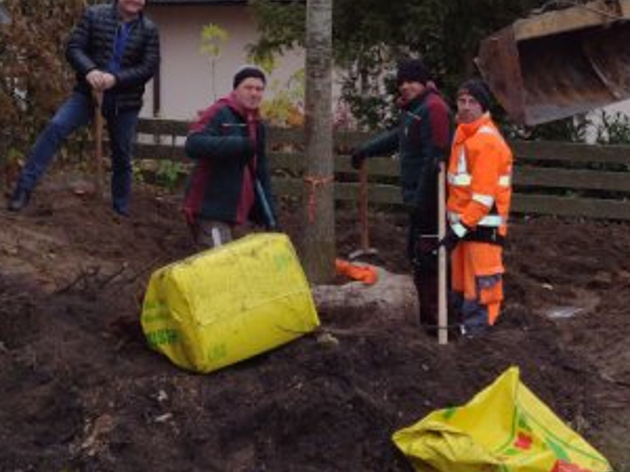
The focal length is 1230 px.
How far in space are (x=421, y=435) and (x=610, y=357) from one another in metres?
3.01

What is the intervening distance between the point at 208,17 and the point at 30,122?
26.3 ft

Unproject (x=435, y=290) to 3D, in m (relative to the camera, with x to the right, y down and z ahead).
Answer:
(0.79, 0.35, 7.95)

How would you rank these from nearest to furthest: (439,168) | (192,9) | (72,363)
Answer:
(72,363), (439,168), (192,9)

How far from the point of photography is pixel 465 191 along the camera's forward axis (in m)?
7.17

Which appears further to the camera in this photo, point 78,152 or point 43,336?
point 78,152

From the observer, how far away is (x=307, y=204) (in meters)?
8.08

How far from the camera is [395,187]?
11.9m

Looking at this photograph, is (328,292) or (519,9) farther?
(519,9)

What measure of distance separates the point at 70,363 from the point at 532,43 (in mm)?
3890

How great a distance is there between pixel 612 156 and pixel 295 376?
6.22 metres

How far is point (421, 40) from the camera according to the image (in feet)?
38.4

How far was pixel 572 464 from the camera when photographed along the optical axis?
5.18m

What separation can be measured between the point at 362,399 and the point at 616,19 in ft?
12.1

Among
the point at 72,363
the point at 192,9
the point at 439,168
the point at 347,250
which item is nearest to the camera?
the point at 72,363

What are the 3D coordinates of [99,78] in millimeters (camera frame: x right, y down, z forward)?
(-1590, -1172, 9185)

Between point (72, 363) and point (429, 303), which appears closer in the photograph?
point (72, 363)

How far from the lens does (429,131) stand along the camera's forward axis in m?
7.88

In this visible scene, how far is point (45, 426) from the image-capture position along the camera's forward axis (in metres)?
5.67

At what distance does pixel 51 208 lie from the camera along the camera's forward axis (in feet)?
31.6

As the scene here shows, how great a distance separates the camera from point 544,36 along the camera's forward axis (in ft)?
26.7

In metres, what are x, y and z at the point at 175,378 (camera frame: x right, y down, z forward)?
(-0.66, 0.67, 5.92)

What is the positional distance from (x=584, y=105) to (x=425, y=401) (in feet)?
10.1
